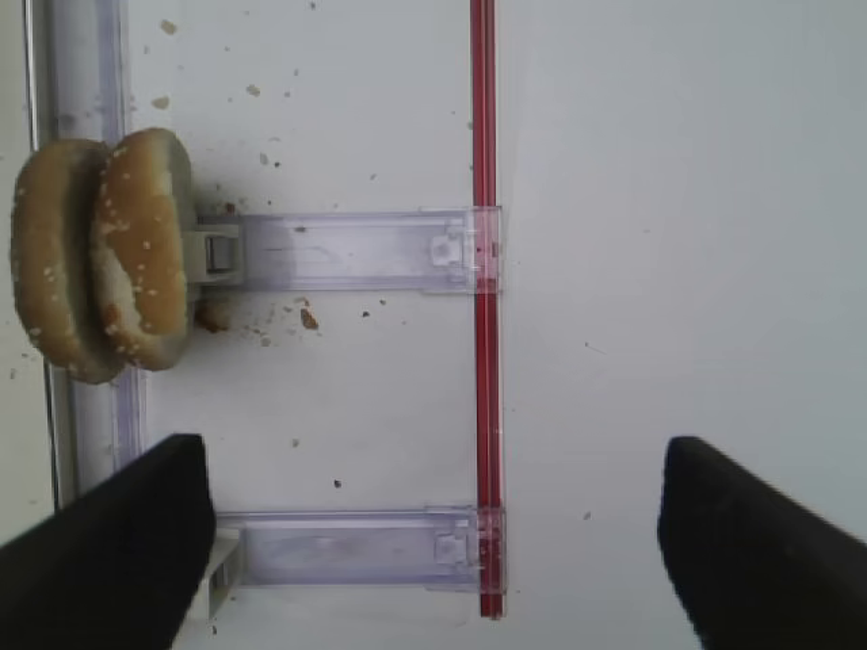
Input: what's the side-to-side gap from the fingers to the bun at pixel (58, 182)
Output: Left: 4.7 in.
Input: I'd like to know the vertical offset, gripper frame, from my fingers' line to the bun at pixel (58, 182).
Output: Up: 1.3 in.
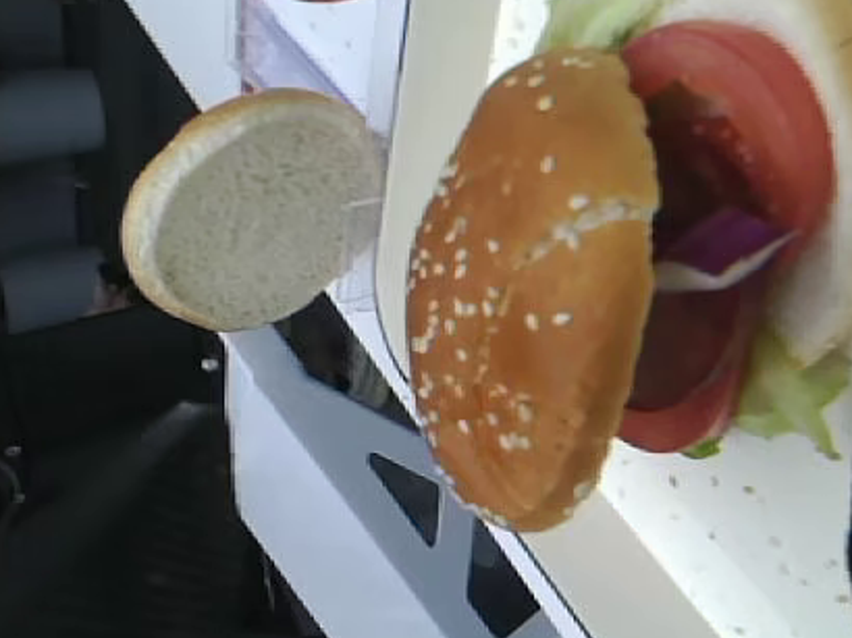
Input: what's the side-to-side gap from the fingers to the tomato slice at pixel (740, 138)
Output: Right: 1.4 in.
Input: I'd like to know the vertical offset, gripper frame, from my fingers' line to the tomato slice at pixel (740, 138).
Output: Up: 0.8 in.
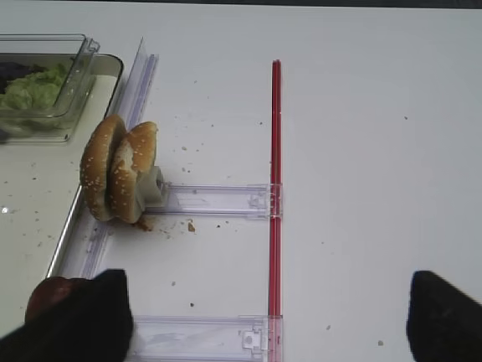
Input: what's the side-to-side gap from the fingers to the bun at pixel (106, 137)
Output: Left: 5.1 in.
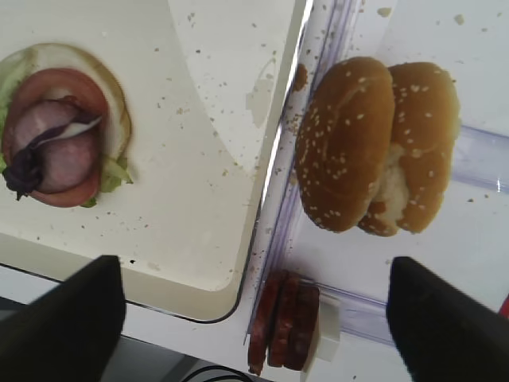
Input: what's the side-to-side gap from the fingers to the bun at pixel (343, 138)
Output: Right: 1.5 in.
